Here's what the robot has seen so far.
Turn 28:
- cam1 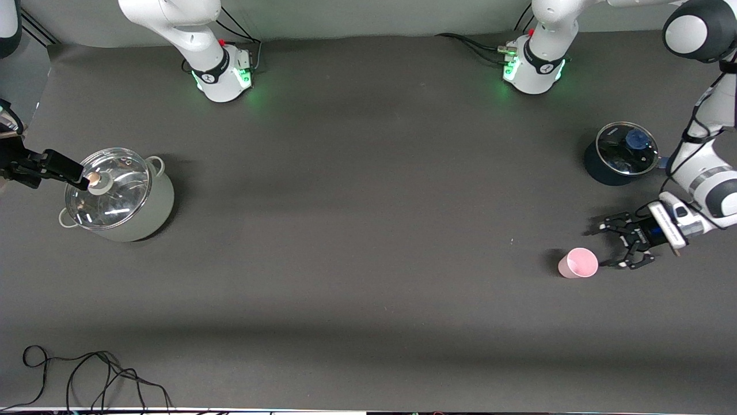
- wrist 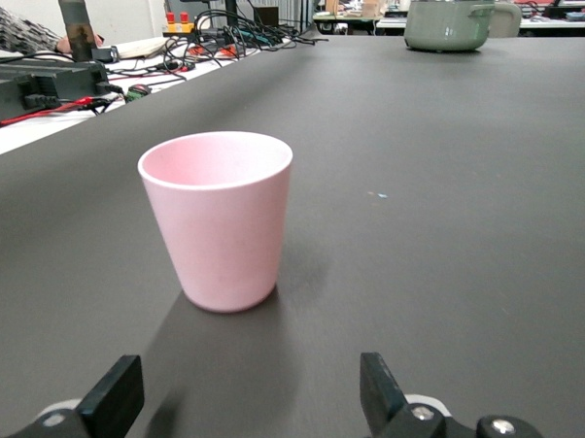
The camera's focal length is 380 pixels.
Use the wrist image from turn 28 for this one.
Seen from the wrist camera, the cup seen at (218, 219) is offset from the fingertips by 16 mm left.
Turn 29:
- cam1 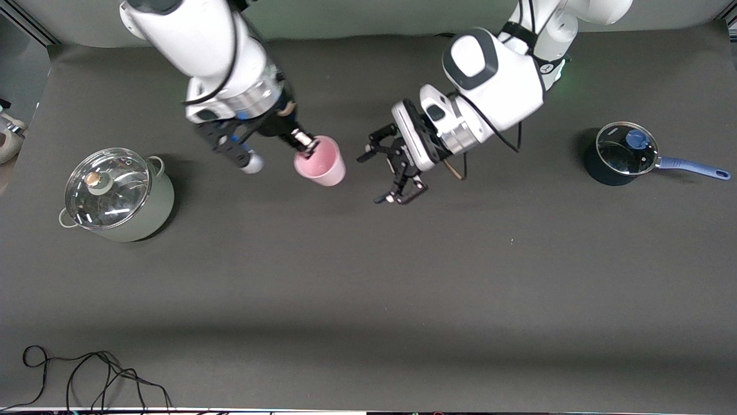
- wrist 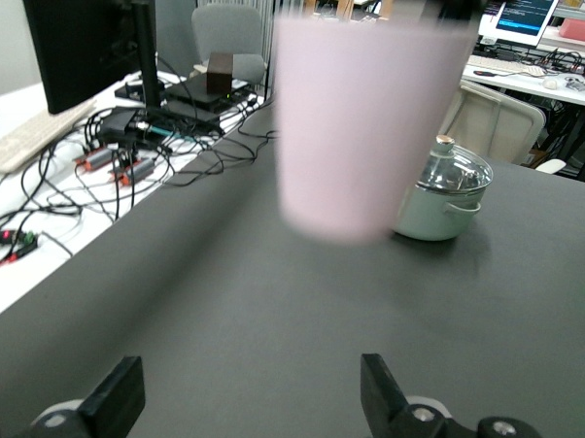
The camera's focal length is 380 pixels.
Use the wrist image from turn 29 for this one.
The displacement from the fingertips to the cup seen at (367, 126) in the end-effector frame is 67 mm right, 125 mm up and 84 mm forward.
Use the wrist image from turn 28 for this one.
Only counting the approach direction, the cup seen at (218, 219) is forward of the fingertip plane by 9 mm.
